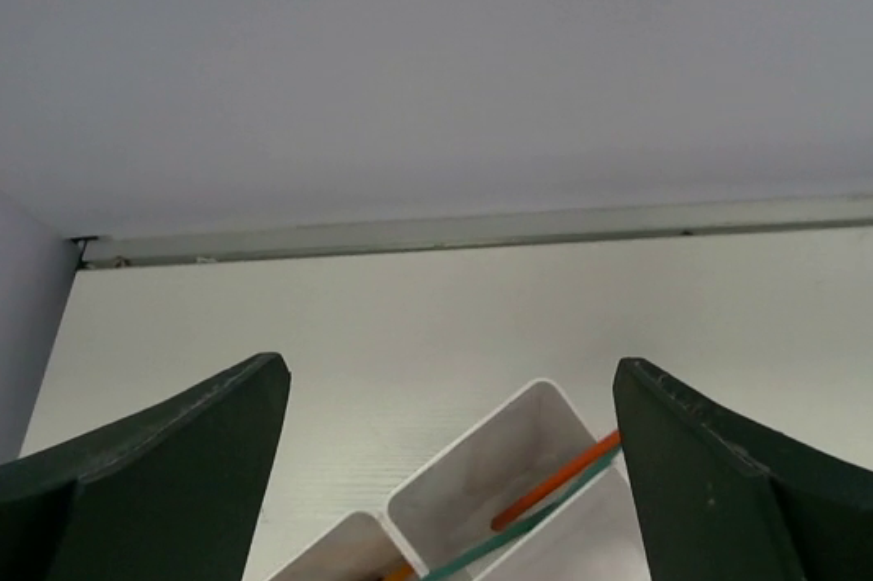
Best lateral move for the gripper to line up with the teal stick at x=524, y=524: right.
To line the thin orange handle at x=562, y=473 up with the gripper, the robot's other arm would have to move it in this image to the left.
